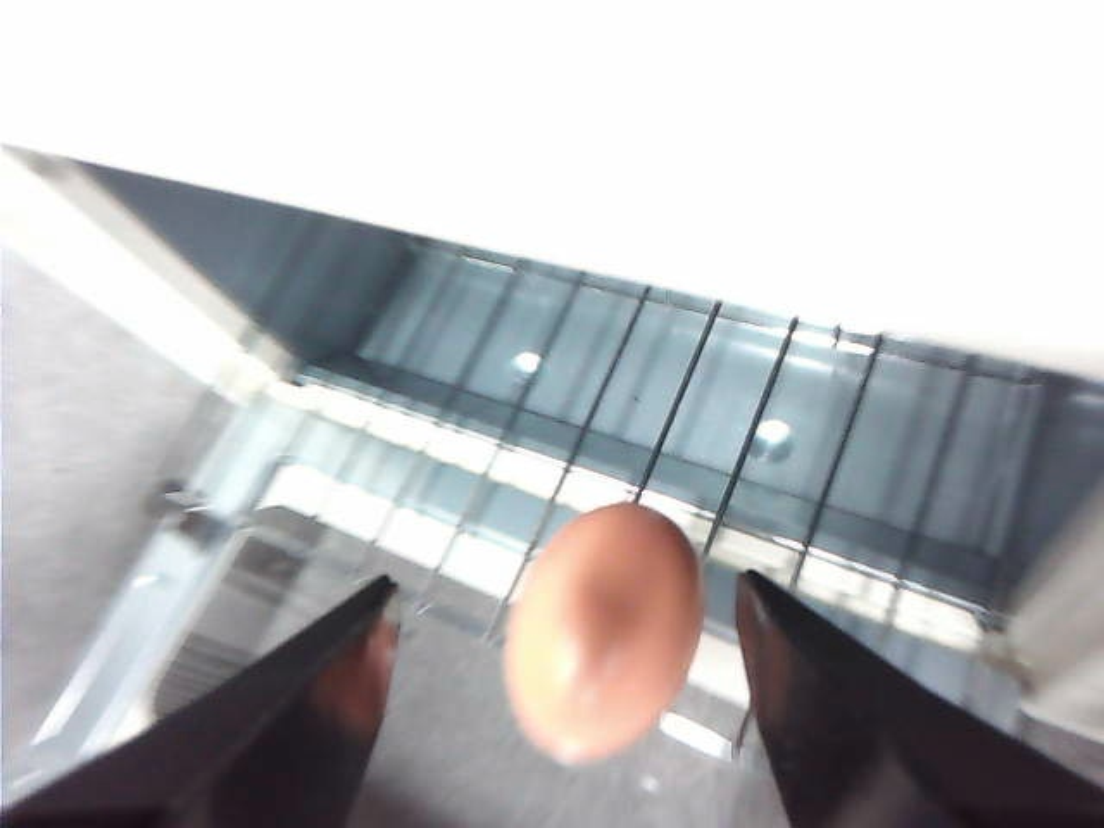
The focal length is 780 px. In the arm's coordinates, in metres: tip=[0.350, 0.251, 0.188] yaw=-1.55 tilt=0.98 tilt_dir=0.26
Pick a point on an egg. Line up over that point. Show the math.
Egg: pixel (602, 628)
Where the gripper would land: (642, 669)
Gap right in the image ~ -0.007 m
Gap up in the image ~ 0.007 m
Image right, in the arm's axes = (cos(yaw), sin(yaw)) = (cos(-1.55), sin(-1.55)) = (0.021, -1.000)
Image up, in the arm's axes = (-sin(yaw), cos(yaw)) = (1.000, 0.021)
Move = gap right * image right + gap up * image up = -0.007 * (0.021, -1.000) + 0.007 * (1.000, 0.021) = (0.007, 0.007) m
Goal = tip + move = (0.350, 0.251) + (0.007, 0.007) = (0.357, 0.258) m
Length of the move = sqrt(0.007**2 + 0.007**2) = 0.010 m
Lined up before moving (within 0.02 m)? 0.010 < 0.02, so yes
